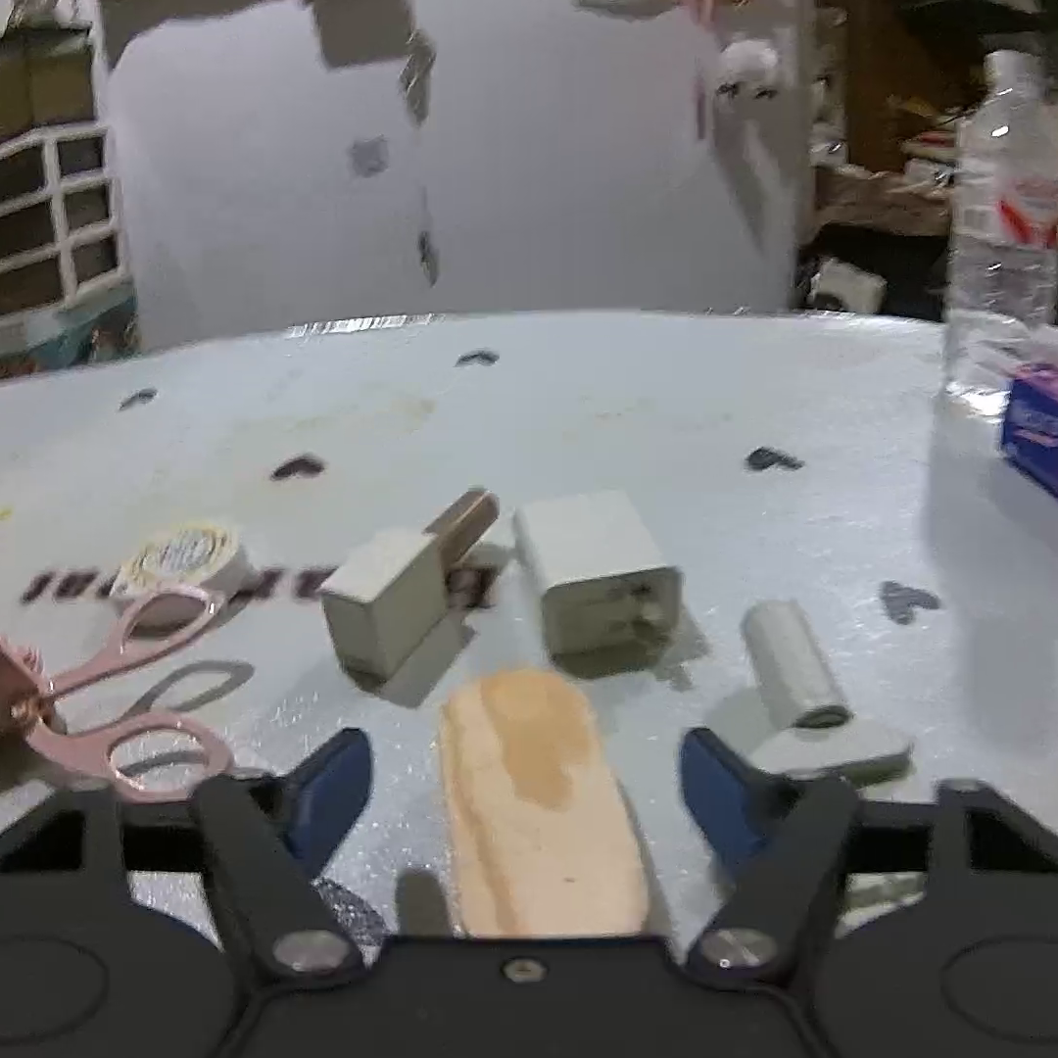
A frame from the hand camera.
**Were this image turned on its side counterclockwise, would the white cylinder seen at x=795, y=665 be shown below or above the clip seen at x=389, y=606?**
Above

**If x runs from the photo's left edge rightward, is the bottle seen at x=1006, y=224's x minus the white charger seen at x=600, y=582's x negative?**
No

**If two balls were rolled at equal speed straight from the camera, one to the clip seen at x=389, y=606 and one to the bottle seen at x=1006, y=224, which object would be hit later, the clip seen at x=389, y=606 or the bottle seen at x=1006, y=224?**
The bottle

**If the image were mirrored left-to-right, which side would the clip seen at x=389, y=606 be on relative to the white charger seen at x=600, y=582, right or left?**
Right

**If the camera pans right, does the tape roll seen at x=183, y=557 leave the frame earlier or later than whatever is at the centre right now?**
Earlier

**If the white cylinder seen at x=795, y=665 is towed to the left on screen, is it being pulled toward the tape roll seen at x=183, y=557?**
Yes

